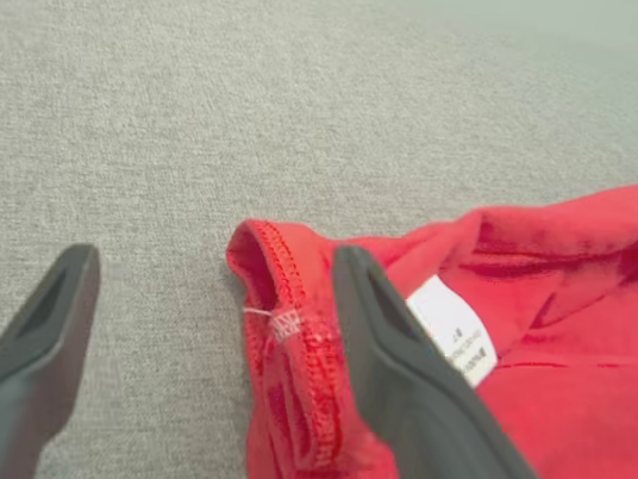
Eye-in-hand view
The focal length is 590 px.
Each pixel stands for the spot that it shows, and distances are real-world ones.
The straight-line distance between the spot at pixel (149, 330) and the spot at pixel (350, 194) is 11.1 cm.
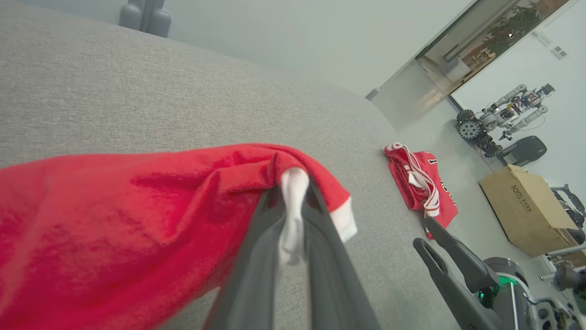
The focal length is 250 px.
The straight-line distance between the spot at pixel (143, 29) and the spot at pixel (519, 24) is 456.8 cm.
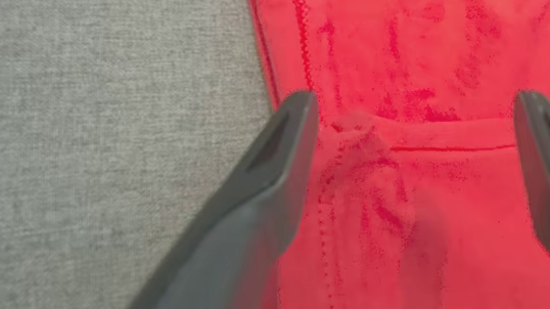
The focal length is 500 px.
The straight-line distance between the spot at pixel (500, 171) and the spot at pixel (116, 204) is 11.6 cm.
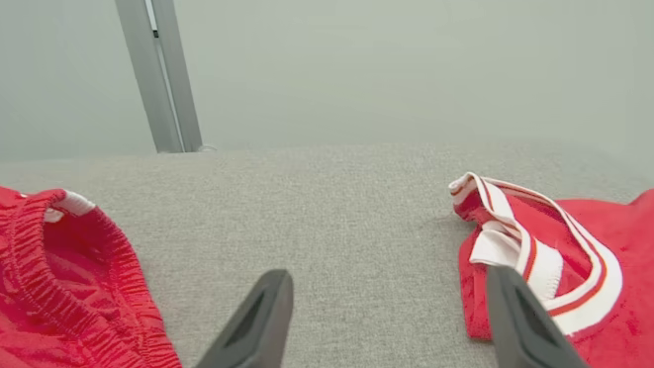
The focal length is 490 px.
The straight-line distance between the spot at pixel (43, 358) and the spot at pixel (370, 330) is 15.0 cm.
